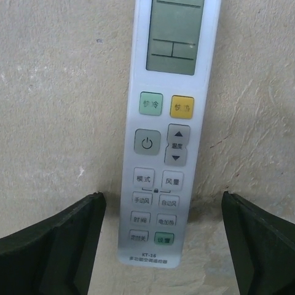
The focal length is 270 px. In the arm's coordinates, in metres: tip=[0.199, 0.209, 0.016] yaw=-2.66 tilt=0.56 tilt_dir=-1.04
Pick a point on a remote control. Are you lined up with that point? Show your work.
Remote control: at (172, 123)
Where the gripper would land: (162, 198)
Error right in the picture ≈ 0.004 m
Error up in the picture ≈ 0.044 m
Picture right, in the arm's axes = (cos(yaw), sin(yaw)) = (cos(-2.66), sin(-2.66)) = (-0.886, -0.463)
Picture up, in the arm's axes = (-sin(yaw), cos(yaw)) = (0.463, -0.886)
Move = error right · picture right + error up · picture up = 0.004 · (-0.886, -0.463) + 0.044 · (0.463, -0.886) = (0.017, -0.041) m
Target = tip + move = (0.199, 0.209) + (0.017, -0.041) = (0.216, 0.168) m
Length of the move = √(0.017² + (-0.041)²) = 0.044 m
Lined up (within 0.02 m)? 0.044 ≥ 0.02, so no
